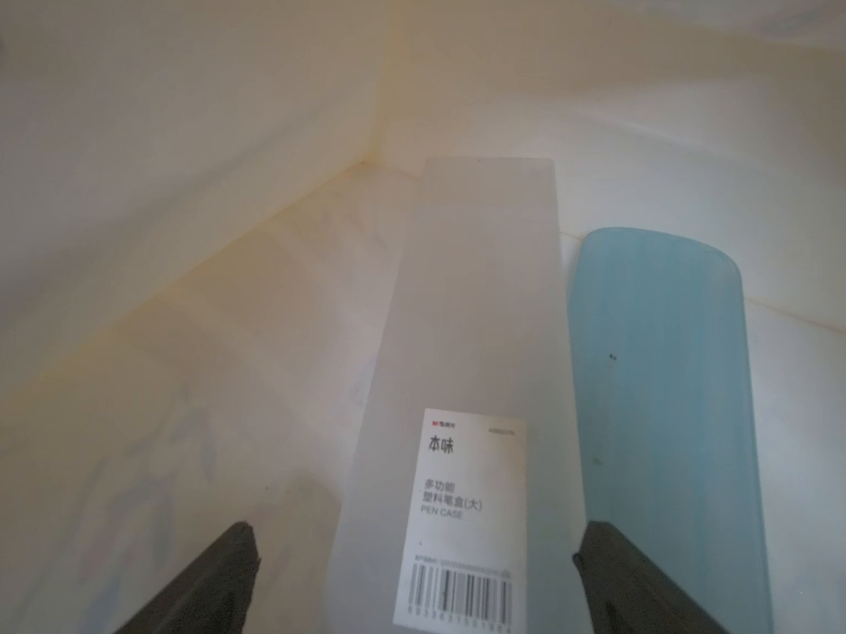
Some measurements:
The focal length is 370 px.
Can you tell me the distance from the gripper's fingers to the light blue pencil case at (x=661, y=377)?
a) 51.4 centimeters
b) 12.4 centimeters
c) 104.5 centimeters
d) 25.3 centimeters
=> b) 12.4 centimeters
